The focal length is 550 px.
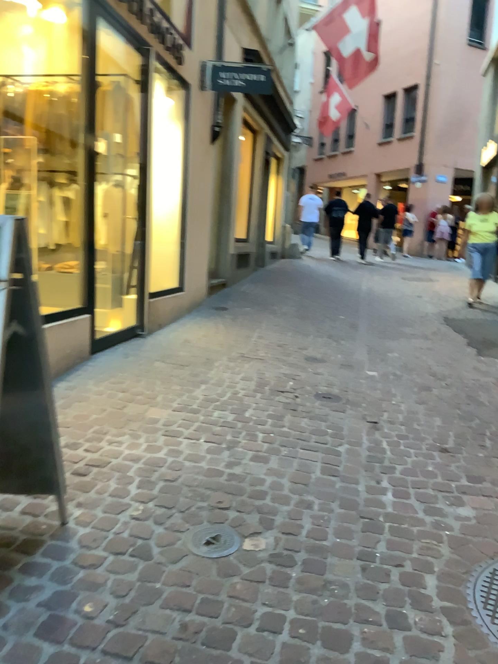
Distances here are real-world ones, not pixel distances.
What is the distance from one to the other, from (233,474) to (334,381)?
164cm

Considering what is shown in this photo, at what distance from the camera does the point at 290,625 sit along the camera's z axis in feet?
5.54

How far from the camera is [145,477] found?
2.48 meters

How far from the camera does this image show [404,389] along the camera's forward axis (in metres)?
3.93

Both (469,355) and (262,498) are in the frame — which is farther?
(469,355)

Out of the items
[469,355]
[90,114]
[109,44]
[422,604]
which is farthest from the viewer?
[469,355]

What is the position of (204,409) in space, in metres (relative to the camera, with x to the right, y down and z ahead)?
(-0.26, 0.51, 3.30)

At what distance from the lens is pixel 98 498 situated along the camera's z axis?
7.52 ft

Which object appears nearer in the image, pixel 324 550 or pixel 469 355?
pixel 324 550

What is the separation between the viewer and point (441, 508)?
7.72ft

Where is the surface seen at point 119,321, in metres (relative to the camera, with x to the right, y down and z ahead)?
(-1.08, -0.03, 4.67)

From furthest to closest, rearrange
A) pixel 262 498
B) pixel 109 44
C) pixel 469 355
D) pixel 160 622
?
pixel 469 355
pixel 109 44
pixel 262 498
pixel 160 622

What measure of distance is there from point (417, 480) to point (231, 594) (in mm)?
1175

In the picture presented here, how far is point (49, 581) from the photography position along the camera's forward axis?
1.80 m

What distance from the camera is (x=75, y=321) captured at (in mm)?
3809

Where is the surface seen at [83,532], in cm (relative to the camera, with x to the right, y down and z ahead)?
(-61, 77, 206)

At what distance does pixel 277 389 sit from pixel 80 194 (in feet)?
6.37

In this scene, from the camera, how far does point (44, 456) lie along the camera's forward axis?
196cm

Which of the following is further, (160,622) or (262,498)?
(262,498)

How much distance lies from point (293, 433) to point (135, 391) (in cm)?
106

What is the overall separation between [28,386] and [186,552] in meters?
0.81

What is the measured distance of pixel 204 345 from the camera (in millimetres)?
4707

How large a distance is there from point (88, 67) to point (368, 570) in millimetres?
3552
